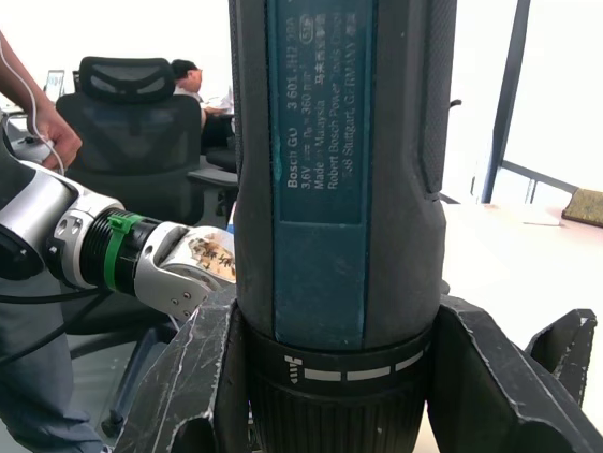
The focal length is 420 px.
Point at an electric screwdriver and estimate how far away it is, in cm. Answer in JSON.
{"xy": [342, 77], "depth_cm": 5.9}
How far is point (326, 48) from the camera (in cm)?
5.8
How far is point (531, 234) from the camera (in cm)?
58.1
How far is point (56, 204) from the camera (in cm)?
28.3
